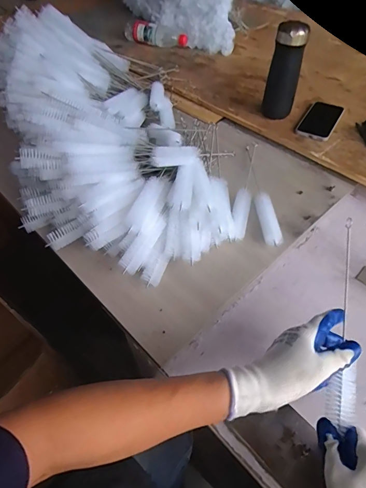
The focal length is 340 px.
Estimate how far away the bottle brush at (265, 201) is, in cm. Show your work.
Edges: (247, 146), (275, 246)
Physical size across the line of sight ≈ 21.5 cm
Size in the image = √((275 − 247)² + (246 − 146)²) = 104 px
Distance = focal length × physical size / size in the image = 340 × 21.5 / 104 = 70.3 cm
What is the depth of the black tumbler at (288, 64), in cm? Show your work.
Edges: (295, 20), (274, 119)
Physical size across the line of sight ≈ 23.8 cm
Size in the image = √((295 − 274)² + (119 − 20)²) = 101 px
Distance = focal length × physical size / size in the image = 340 × 23.8 / 101 = 80.1 cm
